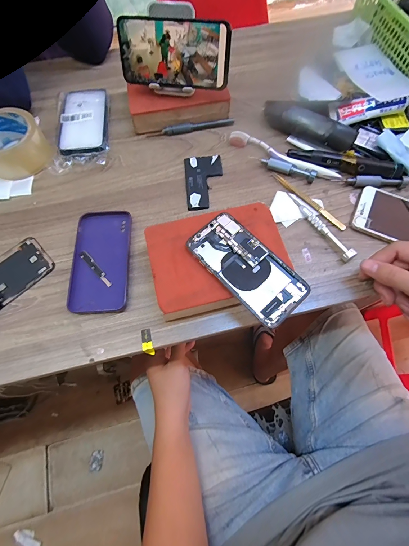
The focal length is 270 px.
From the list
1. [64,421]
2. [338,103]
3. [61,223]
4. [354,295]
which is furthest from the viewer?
[64,421]

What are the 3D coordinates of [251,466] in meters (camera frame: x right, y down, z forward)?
(0.070, 0.286, 0.397)

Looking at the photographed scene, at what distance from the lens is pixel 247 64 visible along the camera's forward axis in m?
0.509

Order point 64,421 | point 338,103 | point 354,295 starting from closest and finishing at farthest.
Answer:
point 354,295, point 338,103, point 64,421

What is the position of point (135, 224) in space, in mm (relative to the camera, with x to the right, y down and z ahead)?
(-99, -69, 383)

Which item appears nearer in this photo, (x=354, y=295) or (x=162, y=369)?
(x=354, y=295)

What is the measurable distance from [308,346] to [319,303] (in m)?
0.226

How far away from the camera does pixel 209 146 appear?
437 millimetres

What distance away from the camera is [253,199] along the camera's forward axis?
1.291 ft

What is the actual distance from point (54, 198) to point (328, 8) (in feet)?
7.920

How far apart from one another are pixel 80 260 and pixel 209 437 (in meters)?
0.331

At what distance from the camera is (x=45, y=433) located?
91.9cm

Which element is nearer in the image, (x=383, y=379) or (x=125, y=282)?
(x=125, y=282)

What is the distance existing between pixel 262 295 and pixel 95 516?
0.984m

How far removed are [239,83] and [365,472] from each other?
65.4cm

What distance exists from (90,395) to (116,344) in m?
0.808

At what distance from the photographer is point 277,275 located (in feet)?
1.007

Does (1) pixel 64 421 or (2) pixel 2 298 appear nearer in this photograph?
(2) pixel 2 298

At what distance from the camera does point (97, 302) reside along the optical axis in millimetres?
334

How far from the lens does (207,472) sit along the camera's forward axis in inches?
15.32

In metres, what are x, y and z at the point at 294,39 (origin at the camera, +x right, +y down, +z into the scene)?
(0.177, -0.460, 0.528)

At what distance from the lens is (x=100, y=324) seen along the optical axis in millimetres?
330

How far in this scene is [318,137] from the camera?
0.407m
